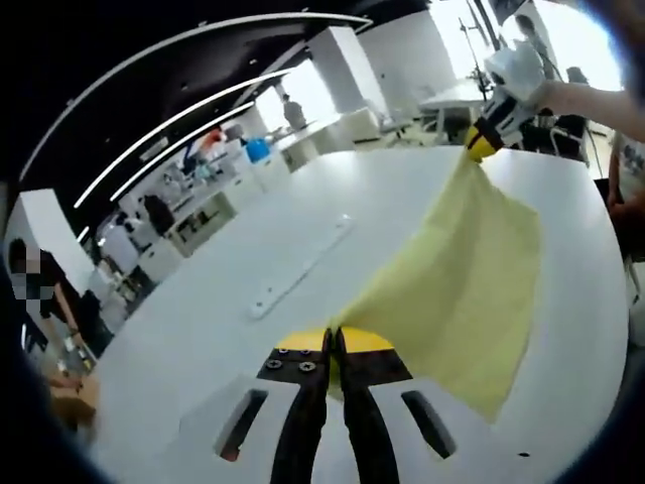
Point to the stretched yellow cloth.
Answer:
(463, 292)

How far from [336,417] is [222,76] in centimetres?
498.4

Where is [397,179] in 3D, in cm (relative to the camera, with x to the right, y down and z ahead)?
(17.4, -15.5, 53.4)

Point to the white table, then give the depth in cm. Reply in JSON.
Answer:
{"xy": [252, 261], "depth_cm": 49.7}

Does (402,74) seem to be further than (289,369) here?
Yes

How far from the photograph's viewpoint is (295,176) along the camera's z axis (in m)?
0.920

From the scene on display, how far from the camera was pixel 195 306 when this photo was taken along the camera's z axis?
44.5cm

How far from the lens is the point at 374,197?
50.9cm

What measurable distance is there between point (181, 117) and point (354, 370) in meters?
5.940

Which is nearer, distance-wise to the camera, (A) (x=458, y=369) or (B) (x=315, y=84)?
(A) (x=458, y=369)

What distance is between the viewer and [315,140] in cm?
292.7

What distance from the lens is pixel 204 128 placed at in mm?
4643

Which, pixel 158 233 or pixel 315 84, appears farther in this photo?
pixel 315 84

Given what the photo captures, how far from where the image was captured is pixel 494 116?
216 millimetres

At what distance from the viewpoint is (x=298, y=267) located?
1.342ft

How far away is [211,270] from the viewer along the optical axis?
55.2 centimetres

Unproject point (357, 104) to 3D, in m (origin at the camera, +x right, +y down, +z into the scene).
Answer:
(0.474, -2.493, 3.408)

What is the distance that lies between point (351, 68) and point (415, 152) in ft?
11.678

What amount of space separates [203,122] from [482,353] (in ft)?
22.684
